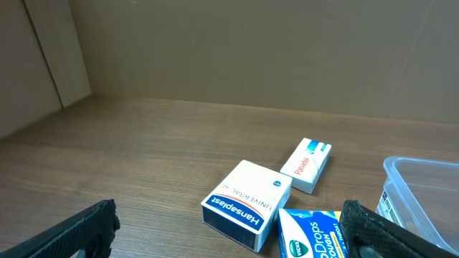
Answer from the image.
end effector approach distance the container at (x=418, y=204): 7.5 cm
the container at (x=418, y=204) lateral side vs the fingertips: right
